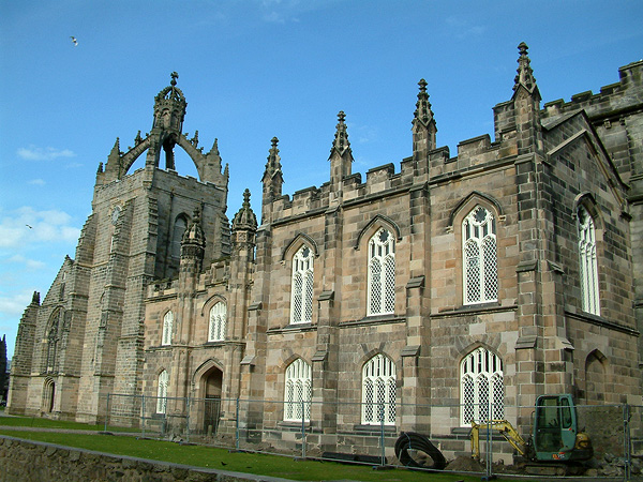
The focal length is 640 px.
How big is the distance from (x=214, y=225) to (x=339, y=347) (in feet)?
84.9

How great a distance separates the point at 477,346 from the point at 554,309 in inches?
113

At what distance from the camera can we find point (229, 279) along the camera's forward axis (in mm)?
31844

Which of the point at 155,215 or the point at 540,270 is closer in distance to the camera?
the point at 540,270

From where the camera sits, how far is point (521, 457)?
1748 cm

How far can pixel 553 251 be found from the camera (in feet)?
62.4

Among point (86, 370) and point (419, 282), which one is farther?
point (86, 370)

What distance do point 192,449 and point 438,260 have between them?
1075 centimetres

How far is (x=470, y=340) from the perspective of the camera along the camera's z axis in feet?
65.8

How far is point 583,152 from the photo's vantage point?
72.2 ft

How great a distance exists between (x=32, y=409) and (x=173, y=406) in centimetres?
2376

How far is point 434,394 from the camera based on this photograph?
20.8m

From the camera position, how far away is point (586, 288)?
20.8 metres

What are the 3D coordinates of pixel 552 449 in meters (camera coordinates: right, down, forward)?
(5.85, 5.28, 16.27)

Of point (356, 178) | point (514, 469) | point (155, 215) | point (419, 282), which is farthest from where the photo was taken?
point (155, 215)

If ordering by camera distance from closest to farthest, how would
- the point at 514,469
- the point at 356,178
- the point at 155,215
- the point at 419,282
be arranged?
the point at 514,469
the point at 419,282
the point at 356,178
the point at 155,215

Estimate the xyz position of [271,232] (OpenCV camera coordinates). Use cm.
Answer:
(-221, -36, 2845)

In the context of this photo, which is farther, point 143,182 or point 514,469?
point 143,182

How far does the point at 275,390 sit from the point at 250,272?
6.67 m

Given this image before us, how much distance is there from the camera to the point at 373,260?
79.0ft

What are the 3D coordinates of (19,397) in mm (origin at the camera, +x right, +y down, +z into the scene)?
(-24568, 12786, 52281)

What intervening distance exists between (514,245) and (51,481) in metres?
14.5

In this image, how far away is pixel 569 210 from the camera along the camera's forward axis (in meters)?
20.6
